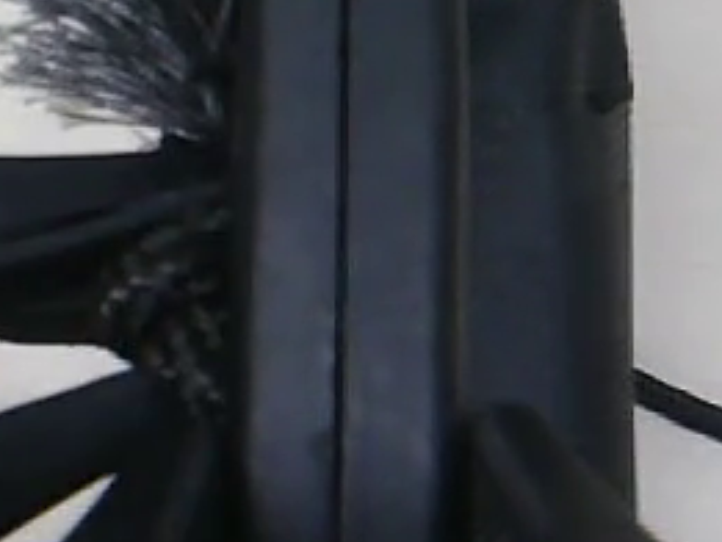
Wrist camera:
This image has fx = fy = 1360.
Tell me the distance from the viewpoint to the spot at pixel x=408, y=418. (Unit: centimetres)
around 11.4 centimetres
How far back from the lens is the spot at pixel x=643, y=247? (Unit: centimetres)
around 32.7 centimetres
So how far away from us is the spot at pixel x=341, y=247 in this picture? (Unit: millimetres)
around 118 millimetres
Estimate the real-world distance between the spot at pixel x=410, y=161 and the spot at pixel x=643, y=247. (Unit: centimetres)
around 21.7 centimetres
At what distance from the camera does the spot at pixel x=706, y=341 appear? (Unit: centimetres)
around 31.9 centimetres
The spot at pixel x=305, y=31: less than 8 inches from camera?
yep
